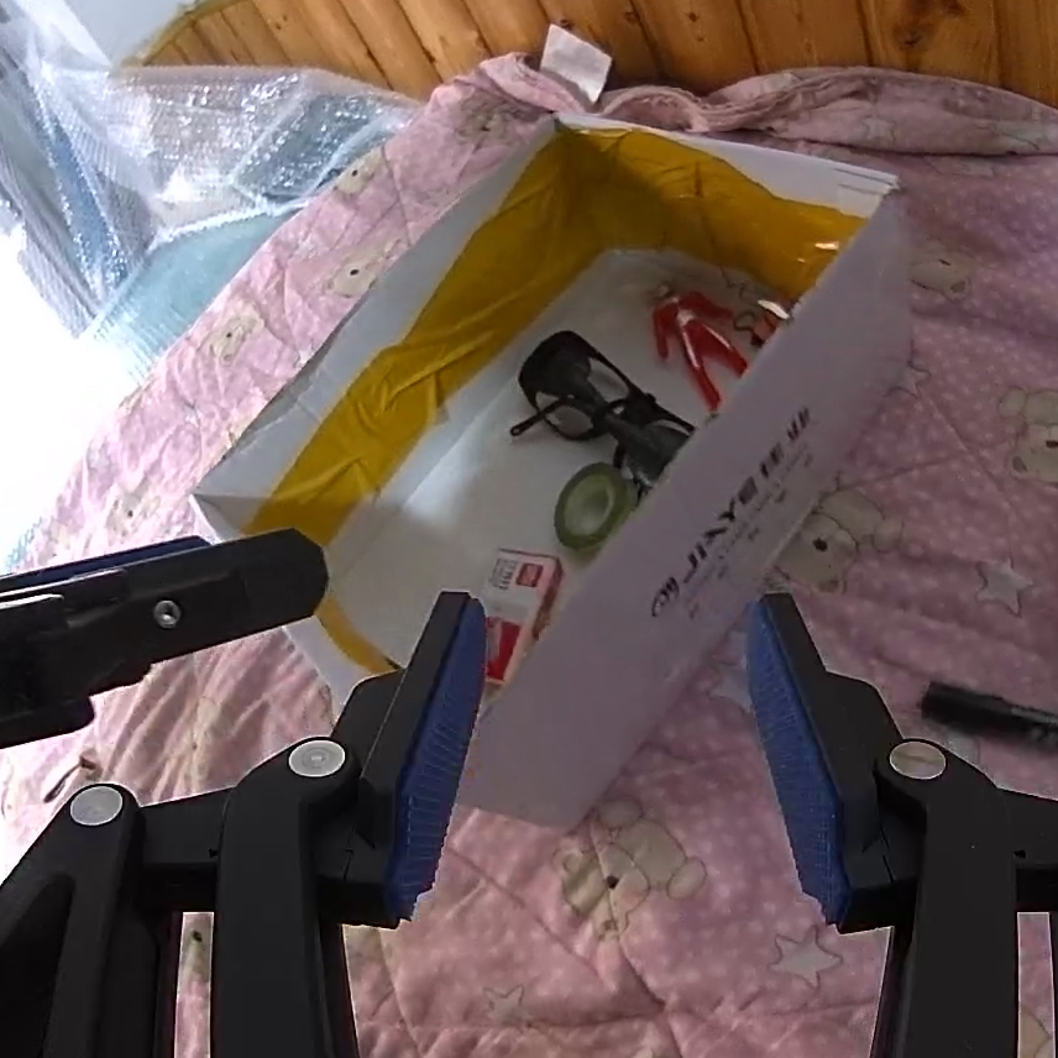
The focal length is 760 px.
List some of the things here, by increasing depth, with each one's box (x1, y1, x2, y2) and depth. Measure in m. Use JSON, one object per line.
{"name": "red and white box", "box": [478, 549, 562, 685], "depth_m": 0.376}
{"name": "green tape roll", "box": [554, 462, 635, 551], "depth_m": 0.400}
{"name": "black glasses", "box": [510, 330, 693, 489], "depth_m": 0.433}
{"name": "white cardboard box", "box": [197, 119, 911, 828], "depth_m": 0.441}
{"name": "red pliers", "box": [653, 289, 748, 414], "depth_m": 0.445}

